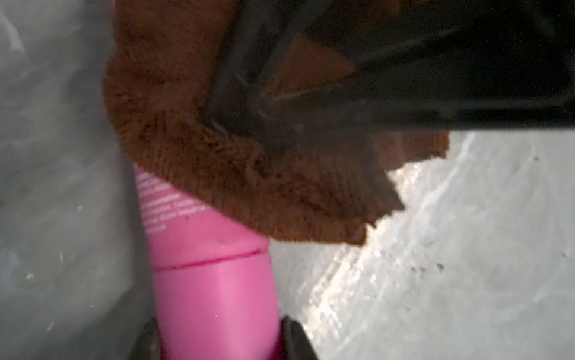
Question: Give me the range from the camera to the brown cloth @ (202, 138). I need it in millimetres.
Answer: about 92 mm

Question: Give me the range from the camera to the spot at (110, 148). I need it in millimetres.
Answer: about 108 mm

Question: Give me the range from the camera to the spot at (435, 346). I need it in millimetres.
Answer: about 128 mm

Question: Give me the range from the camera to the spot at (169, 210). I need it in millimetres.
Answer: about 92 mm

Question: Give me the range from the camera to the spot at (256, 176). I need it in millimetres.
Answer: about 94 mm

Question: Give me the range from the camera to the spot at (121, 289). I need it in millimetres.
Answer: about 108 mm

